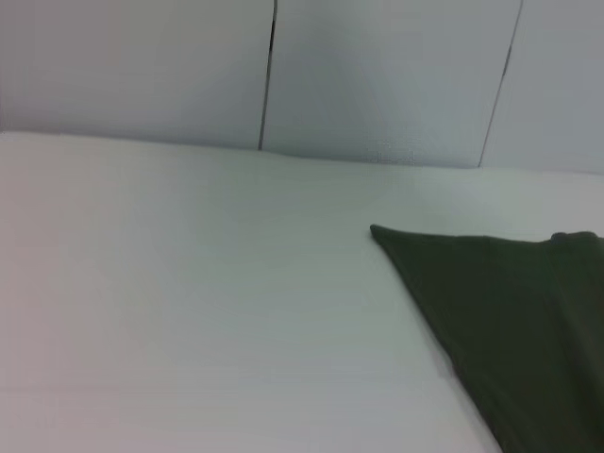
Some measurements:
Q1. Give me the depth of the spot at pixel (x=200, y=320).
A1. Roughly 447 mm from the viewpoint.

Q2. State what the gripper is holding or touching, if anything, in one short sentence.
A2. No gripper is visible, so nothing can be seen being held or touched.

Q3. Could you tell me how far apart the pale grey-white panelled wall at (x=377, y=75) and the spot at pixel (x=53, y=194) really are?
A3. I get 525 mm.

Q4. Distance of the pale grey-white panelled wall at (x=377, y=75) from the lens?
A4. Looks like 918 mm.

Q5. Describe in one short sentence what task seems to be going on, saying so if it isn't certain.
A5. The task isn't certain, but it may involve handling the dark green cloth lying on the white surface.

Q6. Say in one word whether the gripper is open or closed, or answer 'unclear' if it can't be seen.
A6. Unclear

